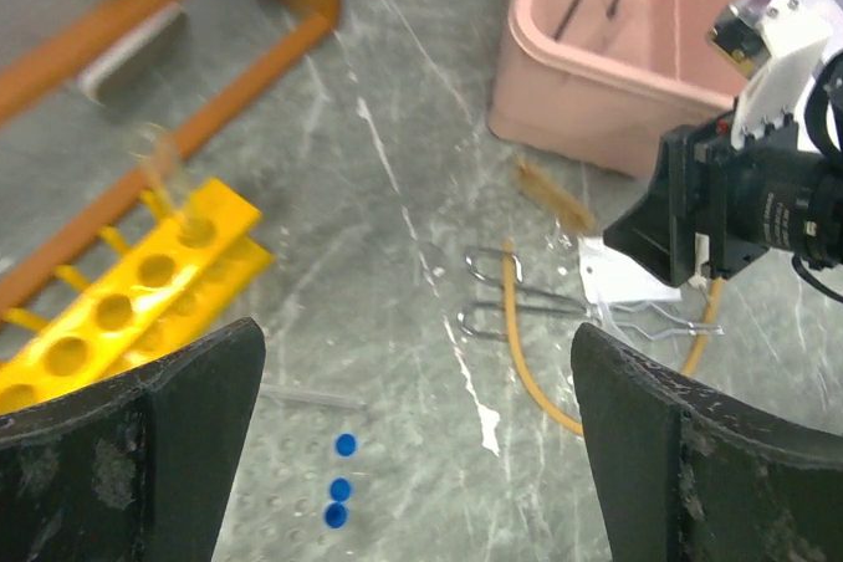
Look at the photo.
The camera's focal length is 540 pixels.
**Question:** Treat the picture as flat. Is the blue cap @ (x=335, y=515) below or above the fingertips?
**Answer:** below

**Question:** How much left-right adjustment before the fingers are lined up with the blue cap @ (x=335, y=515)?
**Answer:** left by 0.052 m

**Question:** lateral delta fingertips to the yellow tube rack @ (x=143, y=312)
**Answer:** left by 0.162 m

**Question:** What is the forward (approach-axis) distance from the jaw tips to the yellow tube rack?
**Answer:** 0.089 m

